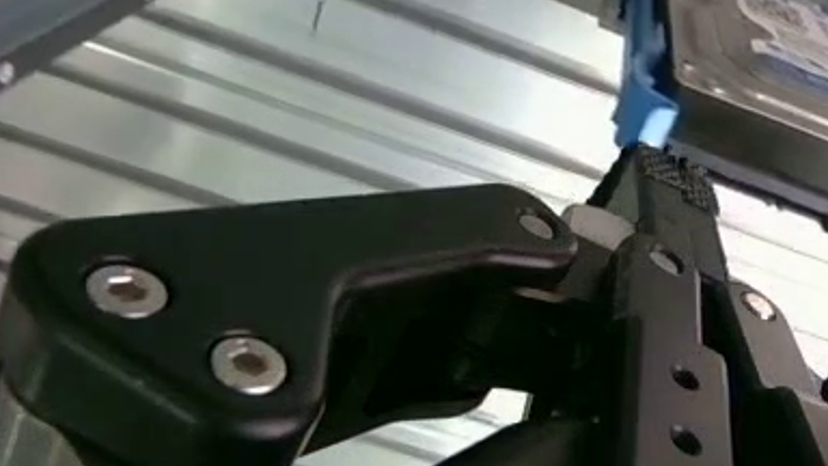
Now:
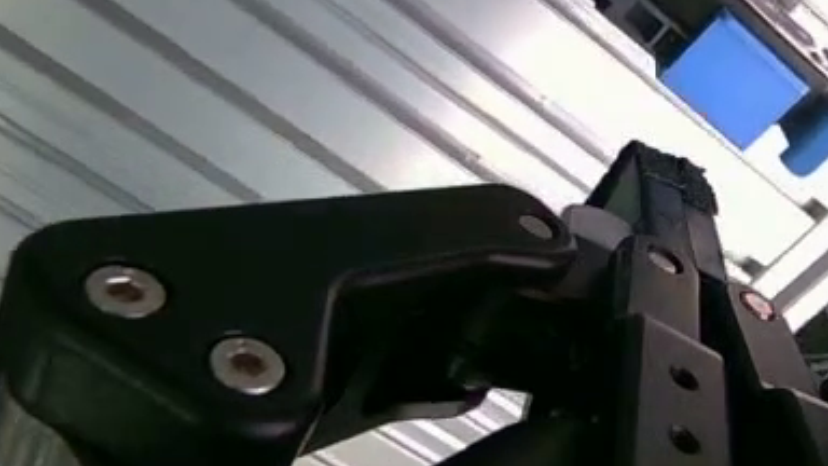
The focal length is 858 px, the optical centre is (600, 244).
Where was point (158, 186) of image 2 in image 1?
hidden
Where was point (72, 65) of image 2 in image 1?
hidden
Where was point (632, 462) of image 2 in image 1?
on the gripper
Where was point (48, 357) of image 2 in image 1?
on the gripper
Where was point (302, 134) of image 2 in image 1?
hidden
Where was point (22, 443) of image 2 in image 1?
on the gripper
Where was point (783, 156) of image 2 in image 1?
out of view
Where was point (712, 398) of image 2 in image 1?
on the gripper
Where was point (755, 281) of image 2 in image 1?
out of view
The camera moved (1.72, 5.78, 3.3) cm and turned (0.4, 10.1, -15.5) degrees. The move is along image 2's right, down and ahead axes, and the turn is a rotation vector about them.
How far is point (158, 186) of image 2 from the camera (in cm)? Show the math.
In image 1: hidden, so can't triangulate
Depth ≈ 37.9 cm
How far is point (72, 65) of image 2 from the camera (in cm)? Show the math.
In image 1: hidden, so can't triangulate
Depth ≈ 35.2 cm
